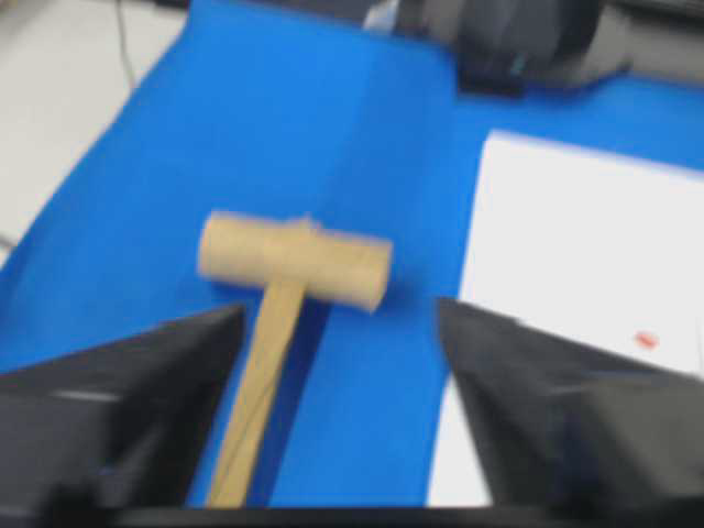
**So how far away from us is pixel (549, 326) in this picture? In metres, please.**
Roughly 0.461 m

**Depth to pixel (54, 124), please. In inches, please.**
Roughly 23.1 in

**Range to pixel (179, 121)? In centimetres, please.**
Roughly 59.6 cm

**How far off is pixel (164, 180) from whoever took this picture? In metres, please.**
Roughly 0.544 m

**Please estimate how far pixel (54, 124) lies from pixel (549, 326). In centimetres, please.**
Roughly 42.2 cm

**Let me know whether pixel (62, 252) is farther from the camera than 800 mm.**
No

